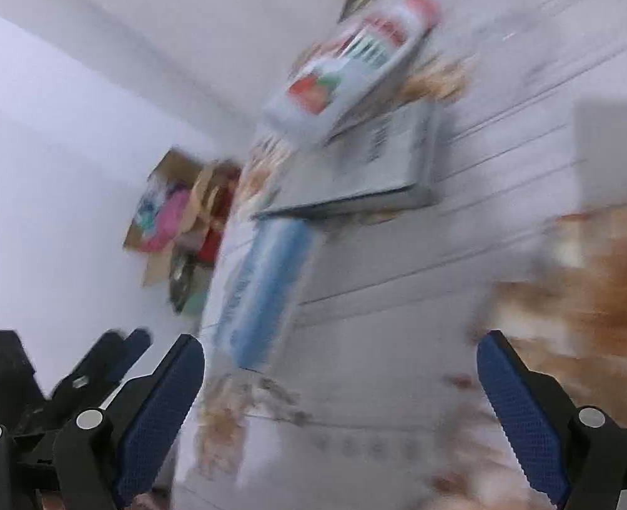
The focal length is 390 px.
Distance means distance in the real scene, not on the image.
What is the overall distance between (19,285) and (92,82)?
0.819 metres

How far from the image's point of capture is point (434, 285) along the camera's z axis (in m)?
0.210

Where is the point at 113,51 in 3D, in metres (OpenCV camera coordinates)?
(-0.719, -0.697, 1.074)

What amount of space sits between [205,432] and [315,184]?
262 mm

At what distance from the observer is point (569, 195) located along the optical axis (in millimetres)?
158

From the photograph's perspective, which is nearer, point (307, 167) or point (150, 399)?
point (150, 399)

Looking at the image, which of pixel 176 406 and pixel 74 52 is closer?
pixel 176 406

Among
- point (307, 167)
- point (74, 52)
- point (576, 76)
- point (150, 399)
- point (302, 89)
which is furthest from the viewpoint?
point (74, 52)

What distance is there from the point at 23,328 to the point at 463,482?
5.244ft

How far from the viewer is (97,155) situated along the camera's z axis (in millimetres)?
1404

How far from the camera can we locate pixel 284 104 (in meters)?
0.282

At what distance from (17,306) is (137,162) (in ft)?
2.562

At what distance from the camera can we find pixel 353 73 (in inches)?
11.15

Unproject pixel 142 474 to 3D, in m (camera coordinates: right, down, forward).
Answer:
(-0.040, 0.051, 0.072)

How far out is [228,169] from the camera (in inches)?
54.66

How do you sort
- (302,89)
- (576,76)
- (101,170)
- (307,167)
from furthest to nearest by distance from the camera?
(101,170) → (307,167) → (302,89) → (576,76)

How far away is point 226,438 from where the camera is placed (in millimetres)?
312

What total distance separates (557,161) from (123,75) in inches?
56.09

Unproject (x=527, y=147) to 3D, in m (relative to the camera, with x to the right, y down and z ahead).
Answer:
(0.123, -0.061, 0.190)

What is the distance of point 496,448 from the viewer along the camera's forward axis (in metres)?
0.141

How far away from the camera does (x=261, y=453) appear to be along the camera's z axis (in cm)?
26.7

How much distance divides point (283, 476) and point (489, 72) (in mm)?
326
